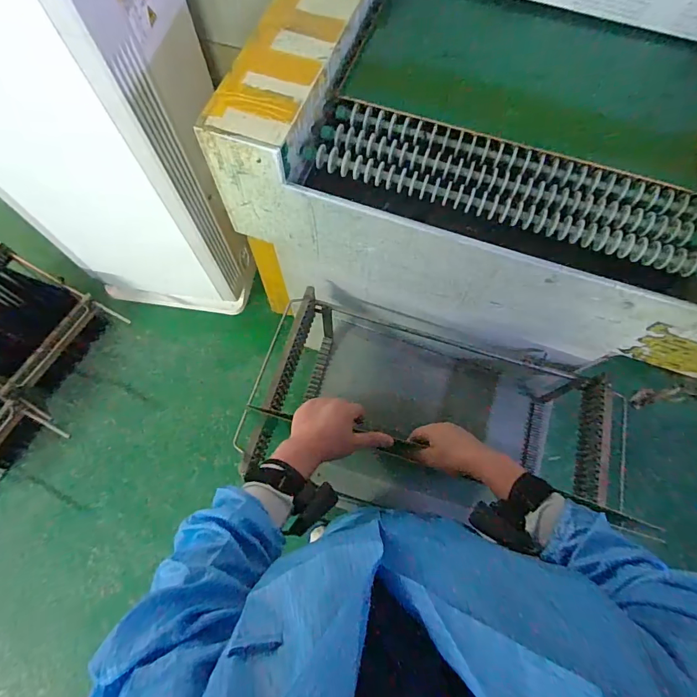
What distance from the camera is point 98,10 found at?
70.0 cm

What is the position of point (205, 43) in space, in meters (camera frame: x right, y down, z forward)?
(-0.376, -0.801, 1.083)

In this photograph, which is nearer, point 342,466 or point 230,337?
point 342,466

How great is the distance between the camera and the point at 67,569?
4.835 feet

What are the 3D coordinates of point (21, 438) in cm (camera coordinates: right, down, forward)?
(-122.8, 33.9, 154.6)

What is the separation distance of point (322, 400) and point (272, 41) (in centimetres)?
60.8

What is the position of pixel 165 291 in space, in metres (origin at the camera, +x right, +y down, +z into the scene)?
(-0.780, -0.241, 1.753)

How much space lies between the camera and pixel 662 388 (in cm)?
101.2

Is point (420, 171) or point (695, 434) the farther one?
point (695, 434)

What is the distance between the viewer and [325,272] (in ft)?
3.024

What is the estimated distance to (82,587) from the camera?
144.9 centimetres

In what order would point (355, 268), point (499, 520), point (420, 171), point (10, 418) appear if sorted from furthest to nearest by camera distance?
point (10, 418)
point (355, 268)
point (420, 171)
point (499, 520)

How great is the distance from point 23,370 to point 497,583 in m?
1.678

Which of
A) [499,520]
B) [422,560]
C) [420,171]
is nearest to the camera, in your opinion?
[422,560]

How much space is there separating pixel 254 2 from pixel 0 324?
138.6 centimetres

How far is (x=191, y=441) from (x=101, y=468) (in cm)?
34.1

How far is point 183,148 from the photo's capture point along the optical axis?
1018 millimetres

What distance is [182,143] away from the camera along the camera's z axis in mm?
1007

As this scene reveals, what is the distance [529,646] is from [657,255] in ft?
2.005

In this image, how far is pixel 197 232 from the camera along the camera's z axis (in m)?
1.228

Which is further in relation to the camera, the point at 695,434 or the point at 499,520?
the point at 695,434

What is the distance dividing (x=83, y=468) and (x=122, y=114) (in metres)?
1.279

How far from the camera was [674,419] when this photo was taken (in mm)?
1014
